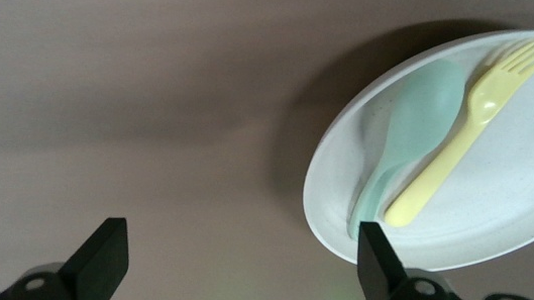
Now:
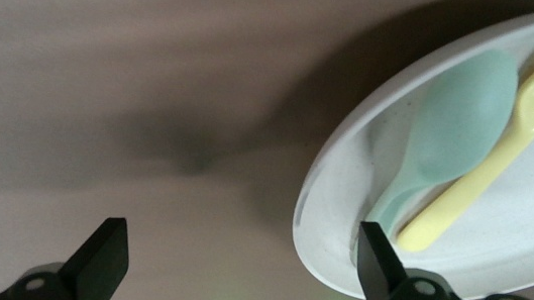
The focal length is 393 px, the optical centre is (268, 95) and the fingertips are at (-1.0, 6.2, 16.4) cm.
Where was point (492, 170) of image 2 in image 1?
[453, 155]
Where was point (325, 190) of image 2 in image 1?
[327, 170]
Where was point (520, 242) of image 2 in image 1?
[485, 222]
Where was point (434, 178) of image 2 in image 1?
[409, 158]
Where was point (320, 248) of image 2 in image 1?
[323, 219]
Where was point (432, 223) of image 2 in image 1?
[412, 203]
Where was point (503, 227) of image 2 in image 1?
[470, 208]
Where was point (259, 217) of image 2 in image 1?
[271, 189]
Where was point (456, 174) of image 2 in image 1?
[424, 154]
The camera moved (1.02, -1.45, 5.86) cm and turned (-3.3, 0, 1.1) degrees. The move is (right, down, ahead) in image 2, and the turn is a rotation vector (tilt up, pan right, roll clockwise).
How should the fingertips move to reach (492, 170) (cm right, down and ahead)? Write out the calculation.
Same point in image 1: (453, 155)
Lens distortion: small
With the camera's turn undone = (453, 155) rotated by (3.3, 0, -1.1) degrees = (453, 128)
Disparity in y = 128 - 170 = -42 px
Pixels from centre = 128 - 95 = 33 px
Depth = (focal length * move down - pixels from centre * move ahead) / disparity = (393 * (-1.45) - 33 * 5.86) / (-42) = (-569.85 - 193.38) / (-42) = -763.23 / (-42) = 18.2 cm
Right of the camera = (x - centre x) * depth / focal length = (492 - 268) * 18.2 / 393 = 10.4 cm
Down from the camera = (y - centre y) * depth / focal length = (170 - 95) * 18.2 / 393 = 3.5 cm
From the fingertips = (right, down, depth) - fingertips = (10.4, 3.5, 18.2) - (-1.0, 6.2, 16.4) = (11.4, -2.7, 1.8) cm
Between the fingers? no
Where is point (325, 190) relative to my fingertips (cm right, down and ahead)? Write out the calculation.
Same point in image 1: (327, 170)
Lens distortion: small
With the camera's turn undone = (327, 170) rotated by (3.3, 0, -1.1) degrees = (328, 146)
Disparity in y = 146 - 190 = -44 px
Pixels from centre = 146 - 95 = 51 px
Depth = (focal length * move down - pixels from centre * move ahead) / disparity = (393 * (-1.45) - 51 * 5.86) / (-44) = (-569.85 - 298.86) / (-44) = -868.71 / (-44) = 19.7 cm
Right of the camera = (x - centre x) * depth / focal length = (325 - 268) * 19.7 / 393 = 2.9 cm
Down from the camera = (y - centre y) * depth / focal length = (190 - 95) * 19.7 / 393 = 4.8 cm
From the fingertips = (right, down, depth) - fingertips = (2.9, 4.8, 19.7) - (-1.0, 6.2, 16.4) = (3.9, -1.4, 3.3) cm
Between the fingers? no
